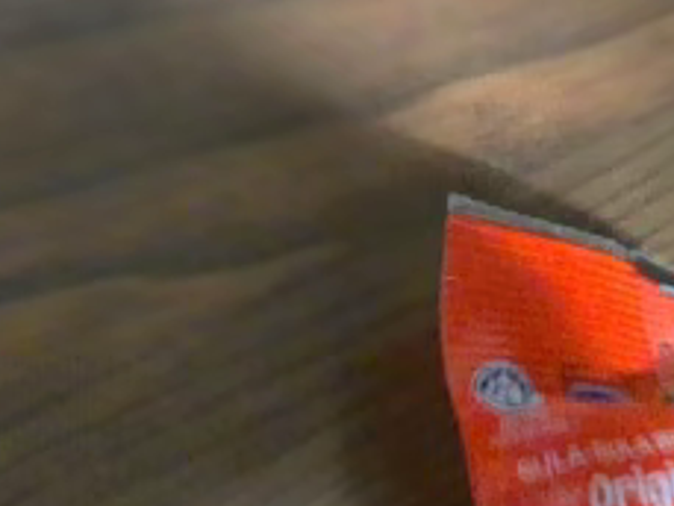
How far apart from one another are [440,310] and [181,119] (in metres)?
0.056

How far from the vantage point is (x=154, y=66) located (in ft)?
0.592

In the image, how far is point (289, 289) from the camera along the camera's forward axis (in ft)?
0.570

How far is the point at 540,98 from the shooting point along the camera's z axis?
19.1 centimetres

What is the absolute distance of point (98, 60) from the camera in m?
0.179

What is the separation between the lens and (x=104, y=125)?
0.176 metres

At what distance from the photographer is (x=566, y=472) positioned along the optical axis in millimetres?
136

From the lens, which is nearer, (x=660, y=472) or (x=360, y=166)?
(x=660, y=472)

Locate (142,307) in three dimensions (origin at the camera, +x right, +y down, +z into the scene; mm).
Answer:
(-31, 9, 169)

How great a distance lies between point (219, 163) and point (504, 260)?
52mm

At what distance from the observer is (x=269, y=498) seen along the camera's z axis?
0.537 feet

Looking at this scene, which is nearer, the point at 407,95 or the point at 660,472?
the point at 660,472

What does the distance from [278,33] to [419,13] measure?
1.09 inches

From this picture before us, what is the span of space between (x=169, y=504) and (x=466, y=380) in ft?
0.168

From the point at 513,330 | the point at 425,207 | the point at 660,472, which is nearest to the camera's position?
the point at 660,472

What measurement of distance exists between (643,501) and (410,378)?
5.3 cm

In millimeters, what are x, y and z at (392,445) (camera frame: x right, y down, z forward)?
(10, 34, 169)

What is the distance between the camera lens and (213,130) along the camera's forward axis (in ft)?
0.587

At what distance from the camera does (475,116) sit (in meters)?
0.188

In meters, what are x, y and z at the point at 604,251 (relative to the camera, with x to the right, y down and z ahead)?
(0.051, -0.001, 0.177)

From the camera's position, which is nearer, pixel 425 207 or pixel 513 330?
pixel 513 330

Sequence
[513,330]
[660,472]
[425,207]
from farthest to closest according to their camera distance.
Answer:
[425,207]
[513,330]
[660,472]

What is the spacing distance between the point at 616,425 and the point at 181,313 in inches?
2.96
